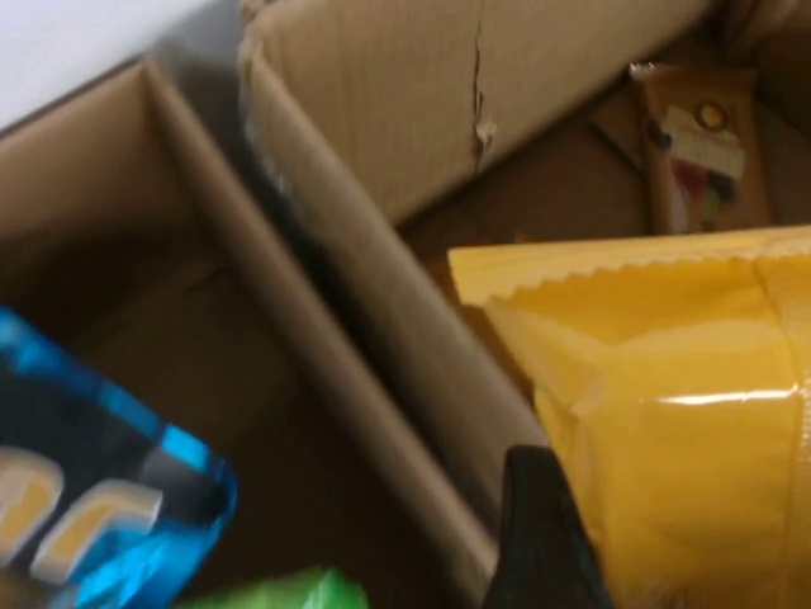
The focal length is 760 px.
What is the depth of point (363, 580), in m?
0.320
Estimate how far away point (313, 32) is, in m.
0.230
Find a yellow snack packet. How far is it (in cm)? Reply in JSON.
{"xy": [722, 437], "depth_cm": 11.4}
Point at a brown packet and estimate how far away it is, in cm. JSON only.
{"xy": [700, 140], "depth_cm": 37.6}
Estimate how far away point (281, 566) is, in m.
0.321
